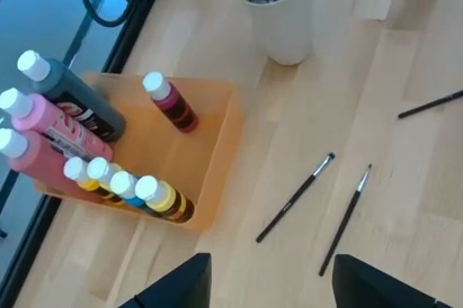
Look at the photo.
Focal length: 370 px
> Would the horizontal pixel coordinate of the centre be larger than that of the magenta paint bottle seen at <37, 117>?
yes
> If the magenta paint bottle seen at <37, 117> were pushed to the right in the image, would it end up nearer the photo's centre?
yes
